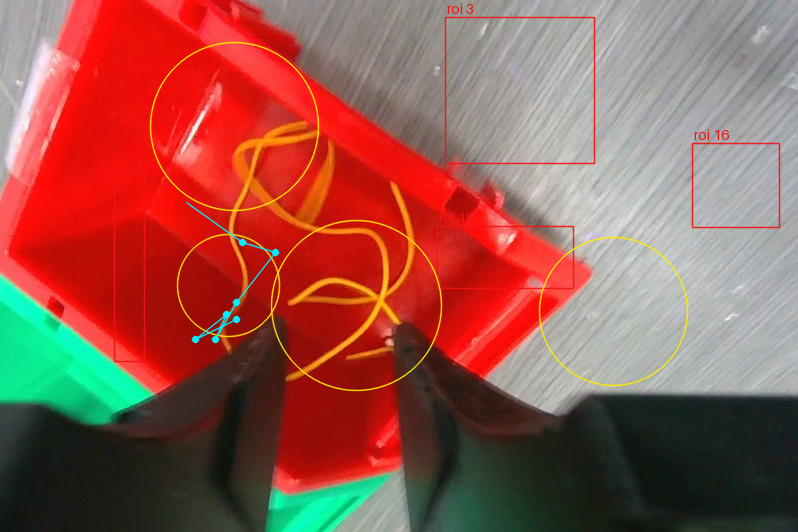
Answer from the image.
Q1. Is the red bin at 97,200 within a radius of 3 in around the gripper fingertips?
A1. Nope.

